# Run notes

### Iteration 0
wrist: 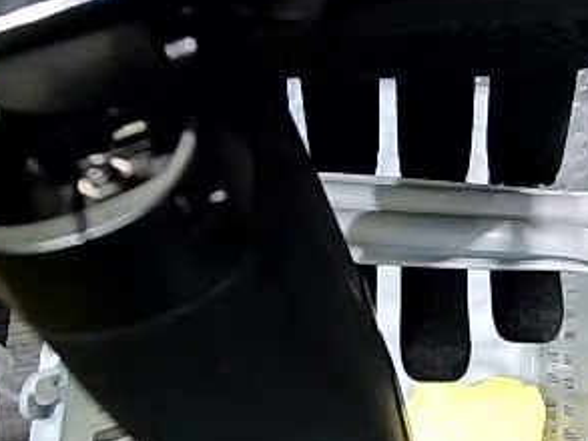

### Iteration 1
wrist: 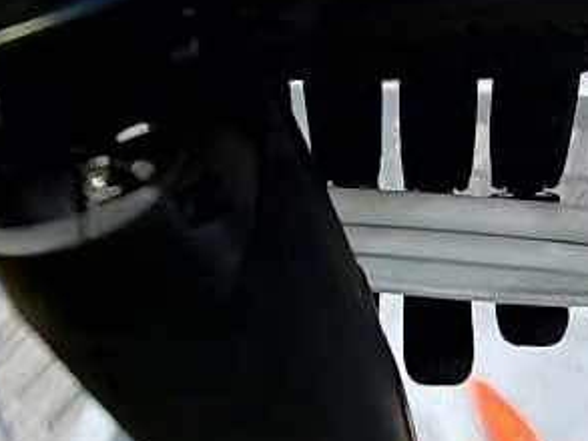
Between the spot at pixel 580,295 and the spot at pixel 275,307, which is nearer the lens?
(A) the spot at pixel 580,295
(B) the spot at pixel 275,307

B

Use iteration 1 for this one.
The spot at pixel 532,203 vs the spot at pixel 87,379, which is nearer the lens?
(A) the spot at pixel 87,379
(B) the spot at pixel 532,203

A

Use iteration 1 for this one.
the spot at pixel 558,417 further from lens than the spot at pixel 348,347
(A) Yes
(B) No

A

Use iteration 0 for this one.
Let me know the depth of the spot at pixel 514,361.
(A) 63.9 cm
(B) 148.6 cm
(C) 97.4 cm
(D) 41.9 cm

D

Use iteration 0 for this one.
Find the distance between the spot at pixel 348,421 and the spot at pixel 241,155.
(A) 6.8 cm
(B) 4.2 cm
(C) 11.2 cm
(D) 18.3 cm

B

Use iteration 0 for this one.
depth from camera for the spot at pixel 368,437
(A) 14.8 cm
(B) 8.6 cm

B

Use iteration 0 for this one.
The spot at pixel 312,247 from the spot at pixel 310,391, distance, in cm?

1.9 cm

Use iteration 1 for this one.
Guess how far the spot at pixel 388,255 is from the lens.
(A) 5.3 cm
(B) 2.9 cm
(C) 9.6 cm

C

